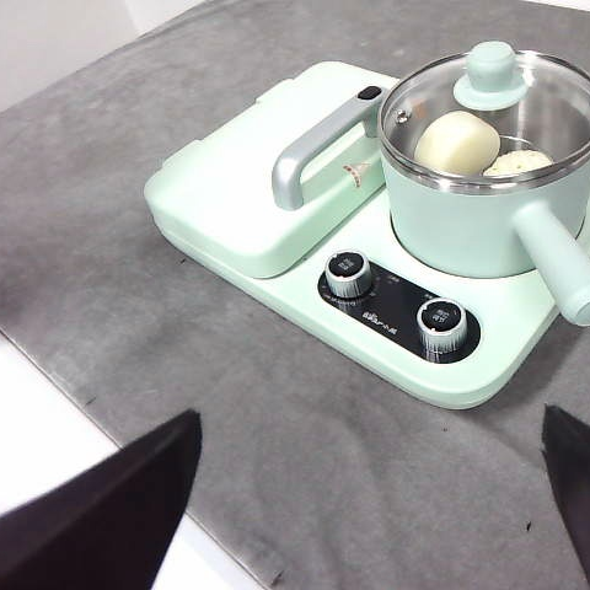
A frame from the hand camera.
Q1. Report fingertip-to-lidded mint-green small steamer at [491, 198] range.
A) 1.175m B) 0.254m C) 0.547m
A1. B

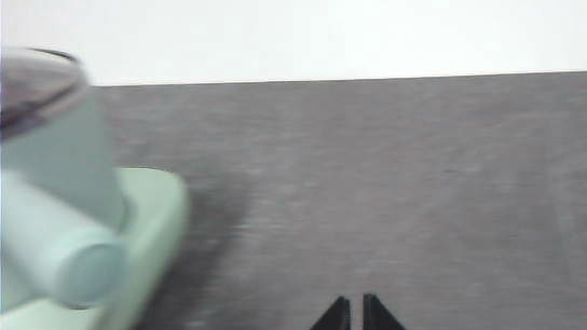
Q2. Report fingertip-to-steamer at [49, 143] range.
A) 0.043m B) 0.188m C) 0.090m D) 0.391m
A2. B

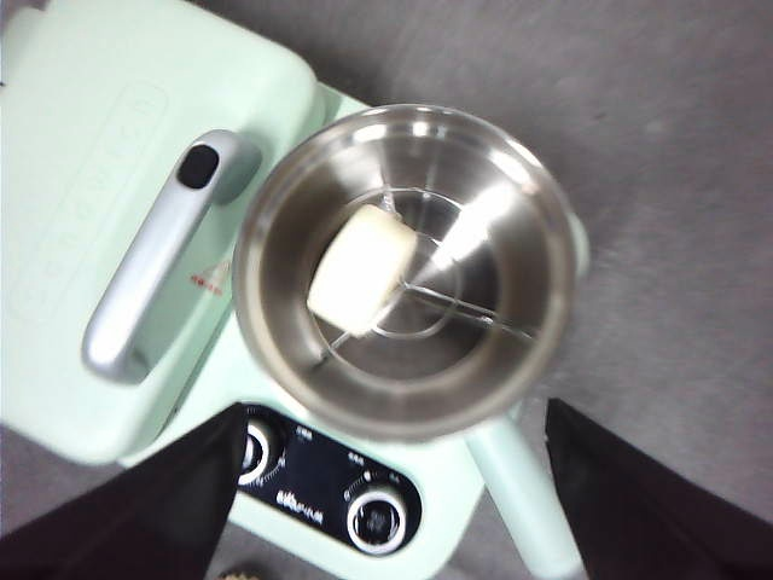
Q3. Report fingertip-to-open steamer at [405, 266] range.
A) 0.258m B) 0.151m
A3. B

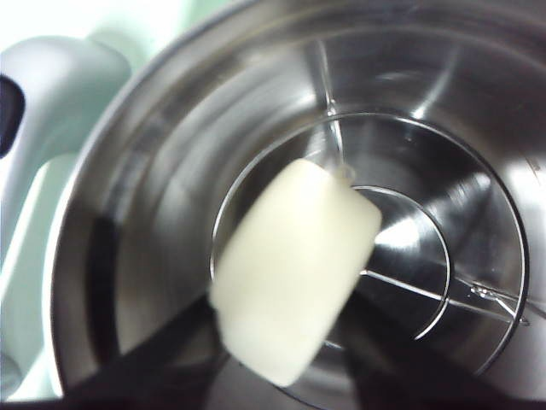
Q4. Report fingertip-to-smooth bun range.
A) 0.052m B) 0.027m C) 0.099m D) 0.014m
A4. B

